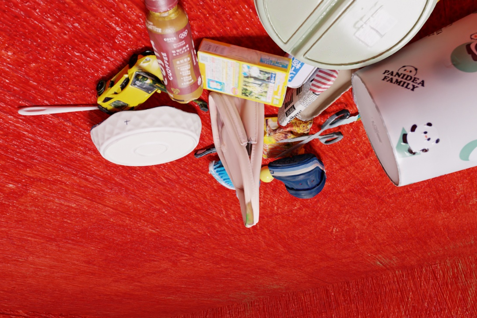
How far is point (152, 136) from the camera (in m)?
0.74
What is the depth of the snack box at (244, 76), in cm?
62.9
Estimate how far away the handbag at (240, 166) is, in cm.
71.7
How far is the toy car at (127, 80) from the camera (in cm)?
65.4
